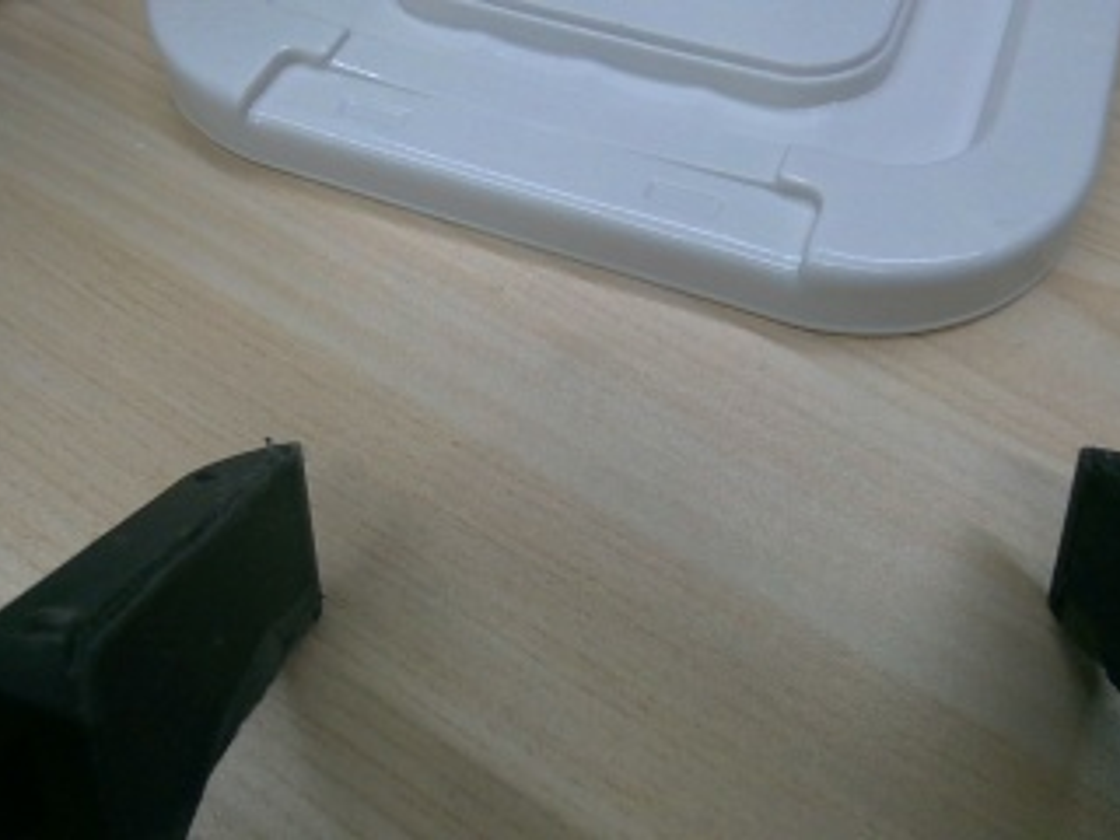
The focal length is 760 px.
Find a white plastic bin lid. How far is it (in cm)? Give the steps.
Pixel: (813, 159)
Endpoints: (278, 166), (1097, 166)
Apparent size = 1097 - 278 = 819 px
True size ≈ 13.1 cm
Distance from the camera = focal length · true size / apparent size = 760 · 13.1 / 819 = 12.2 cm
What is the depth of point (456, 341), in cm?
11.5
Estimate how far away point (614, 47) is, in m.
0.131
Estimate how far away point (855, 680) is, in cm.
9.2
